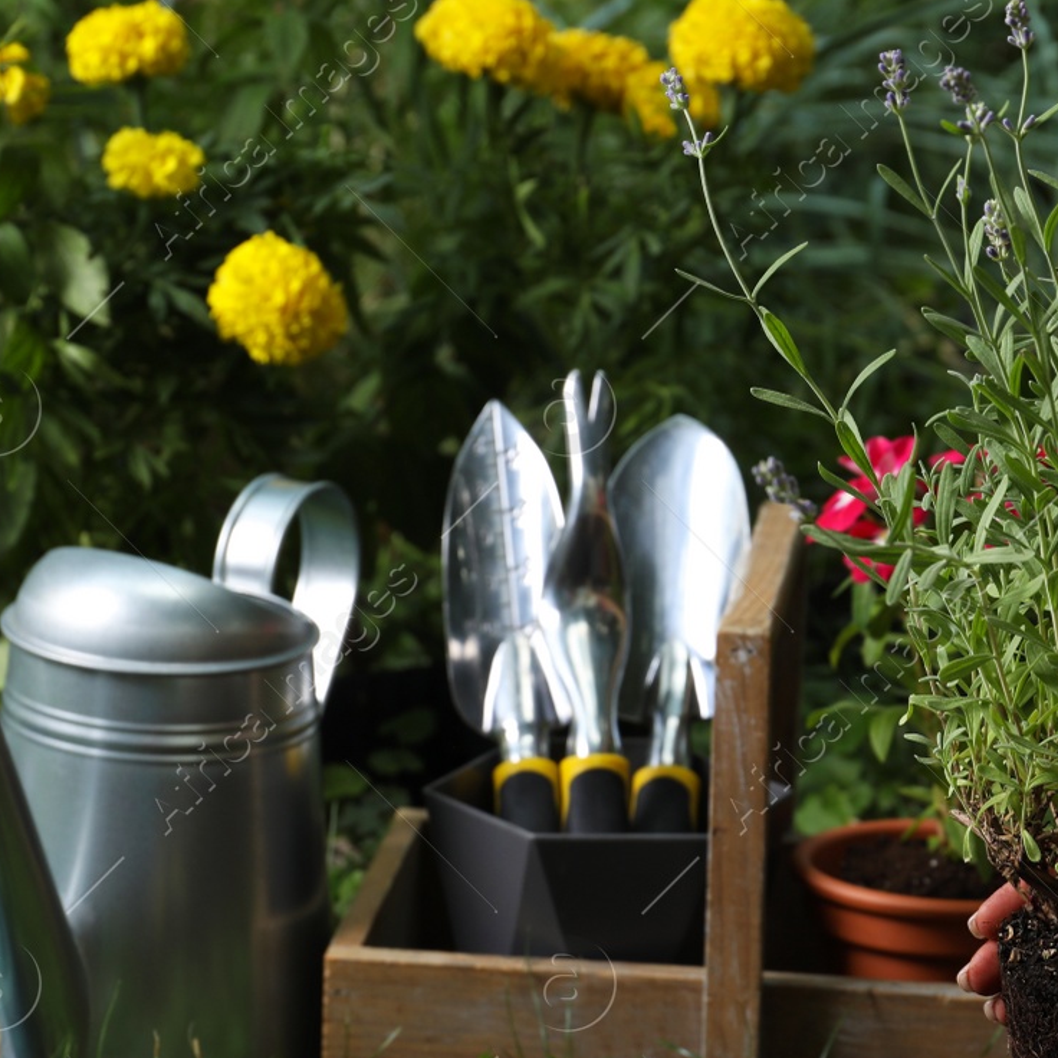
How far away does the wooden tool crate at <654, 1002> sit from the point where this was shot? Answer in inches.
approx. 51.3in
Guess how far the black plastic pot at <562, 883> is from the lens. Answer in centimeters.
approx. 132.0cm
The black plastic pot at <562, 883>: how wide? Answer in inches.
approx. 5.8in
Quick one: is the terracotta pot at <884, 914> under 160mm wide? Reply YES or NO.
YES
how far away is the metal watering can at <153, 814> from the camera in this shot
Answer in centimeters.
approx. 126.5cm
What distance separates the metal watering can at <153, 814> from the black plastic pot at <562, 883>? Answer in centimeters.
approx. 20.8cm
